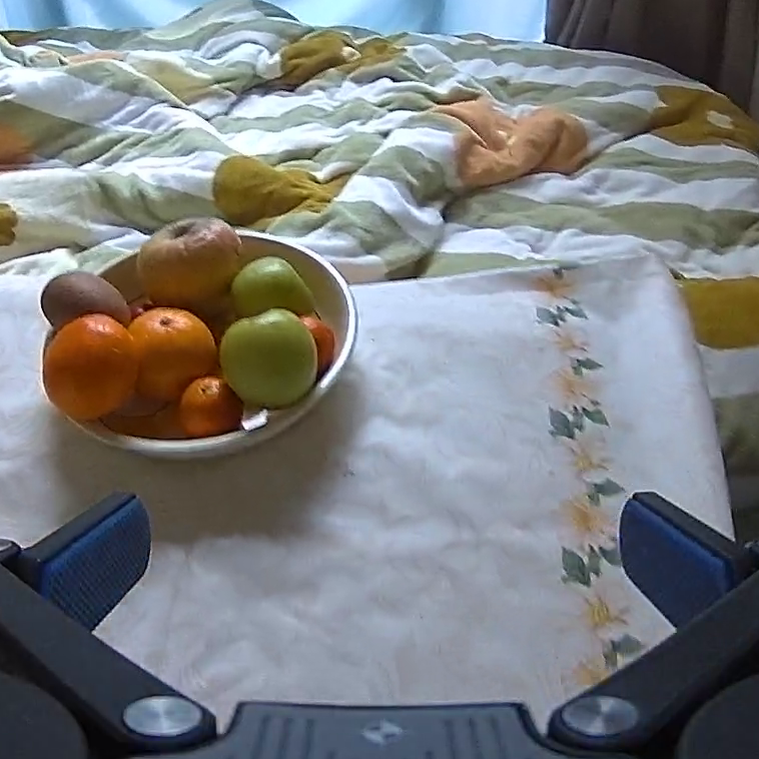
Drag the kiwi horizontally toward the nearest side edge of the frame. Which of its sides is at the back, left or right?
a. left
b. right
b
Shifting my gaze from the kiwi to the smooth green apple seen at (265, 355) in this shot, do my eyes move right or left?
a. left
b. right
b
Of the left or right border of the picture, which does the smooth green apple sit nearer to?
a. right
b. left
b
